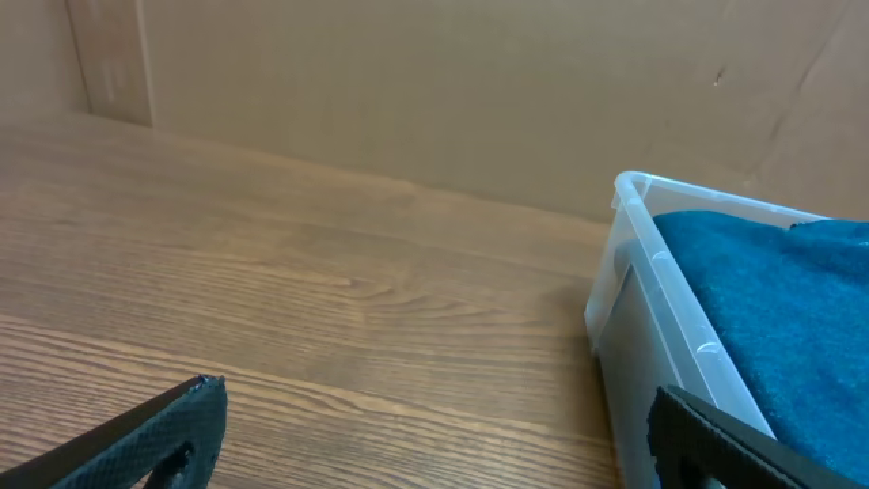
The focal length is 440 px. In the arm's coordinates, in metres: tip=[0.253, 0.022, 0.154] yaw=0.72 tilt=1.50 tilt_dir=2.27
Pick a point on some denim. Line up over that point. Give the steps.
Denim: pixel (774, 299)
Where the gripper would land: below the picture
Error right in the picture ≈ 0.213 m
Error up in the picture ≈ 0.143 m
Picture right, in the arm's axes = (cos(yaw), sin(yaw)) = (cos(0.72), sin(0.72)) = (0.752, 0.659)
Picture up, in the arm's axes = (-sin(yaw), cos(yaw)) = (-0.659, 0.752)
Move = error right × picture right + error up × picture up = 0.213 × (0.752, 0.659) + 0.143 × (-0.659, 0.752) = (0.066, 0.248) m
New position = tip + move = (0.253, 0.022) + (0.066, 0.248) = (0.319, 0.270) m
Length of the move = √(0.066² + 0.248²) = 0.257 m
Lined up to begin with (within 0.02 m)? 0.257 ≥ 0.02, so no
